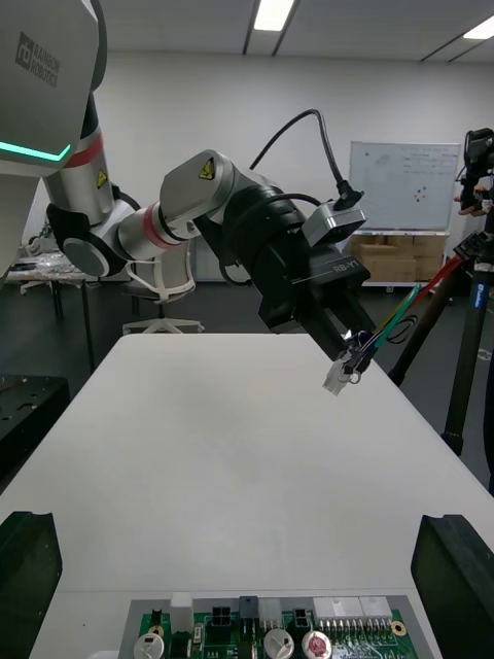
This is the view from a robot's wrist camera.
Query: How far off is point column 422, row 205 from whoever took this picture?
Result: 450cm
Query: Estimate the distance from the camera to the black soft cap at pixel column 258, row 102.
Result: not visible
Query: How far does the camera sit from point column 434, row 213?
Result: 453cm
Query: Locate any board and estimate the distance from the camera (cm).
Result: column 268, row 622, 25cm
